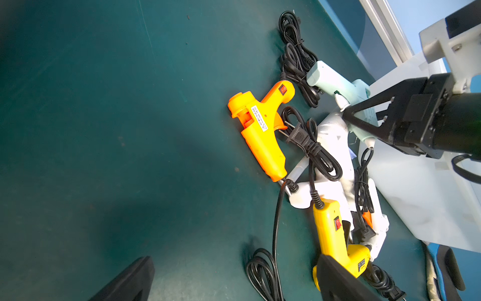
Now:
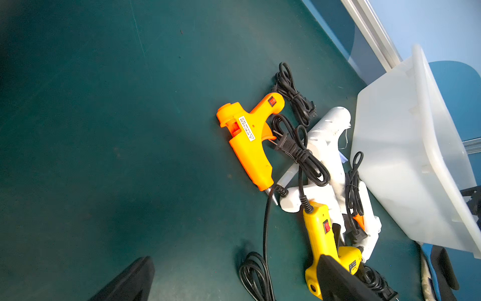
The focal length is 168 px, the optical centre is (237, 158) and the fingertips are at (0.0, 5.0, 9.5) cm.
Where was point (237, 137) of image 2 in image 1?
[250, 128]
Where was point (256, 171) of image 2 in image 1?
[269, 162]
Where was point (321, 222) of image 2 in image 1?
[332, 218]
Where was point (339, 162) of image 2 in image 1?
[348, 158]
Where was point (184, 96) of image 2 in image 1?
[192, 85]
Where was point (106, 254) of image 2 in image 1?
[108, 249]
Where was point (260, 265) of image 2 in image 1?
[268, 262]
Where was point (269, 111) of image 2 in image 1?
[280, 100]
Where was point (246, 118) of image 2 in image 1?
[258, 108]
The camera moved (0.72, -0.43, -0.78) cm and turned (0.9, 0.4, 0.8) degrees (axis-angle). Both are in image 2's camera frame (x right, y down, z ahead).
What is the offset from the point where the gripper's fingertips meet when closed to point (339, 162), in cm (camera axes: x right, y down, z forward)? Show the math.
Same point in image 1: (348, 158)
Lens distortion: small
With the camera's turn undone = (348, 158) rotated by (-0.9, -0.4, -0.8) degrees = (346, 159)
Shift in x = 346 - 339 = 7 px, too small to triangulate
Estimated depth ≈ 25.7 cm
Right of the camera ≈ 15.5 cm
Down from the camera ≈ 0.5 cm
From the fingertips = (right, down, depth) - fingertips = (15.5, 0.5, 25.7) - (0.0, 5.0, 9.5) = (15.5, -4.5, 16.2) cm
If I closed now, would that point be between the fingertips? no
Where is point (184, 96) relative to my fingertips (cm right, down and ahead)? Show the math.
Same point in image 1: (192, 85)
Lens distortion: small
With the camera's turn undone = (192, 85) rotated by (-0.9, -0.4, -0.8) degrees = (190, 89)
Shift in y = 89 - 96 = -7 px, too small to triangulate
Estimated depth ≈ 17.4 cm
Right of the camera ≈ -5.6 cm
Down from the camera ≈ -6.0 cm
From the fingertips = (right, down, depth) - fingertips = (-5.6, -6.0, 17.4) - (0.0, 5.0, 9.5) = (-5.6, -11.0, 7.9) cm
If I closed now, would that point be between the fingertips? no
